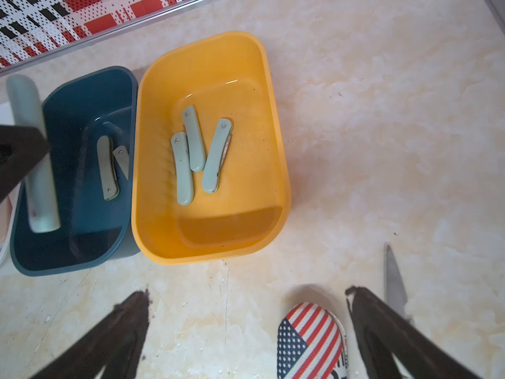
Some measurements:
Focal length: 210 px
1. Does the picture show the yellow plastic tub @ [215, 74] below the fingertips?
No.
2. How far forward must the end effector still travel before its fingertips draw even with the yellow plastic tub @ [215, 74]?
Around 274 millimeters.
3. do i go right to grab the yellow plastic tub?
No.
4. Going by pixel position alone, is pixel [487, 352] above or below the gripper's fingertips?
Below.
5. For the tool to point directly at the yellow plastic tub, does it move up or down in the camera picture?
Up.
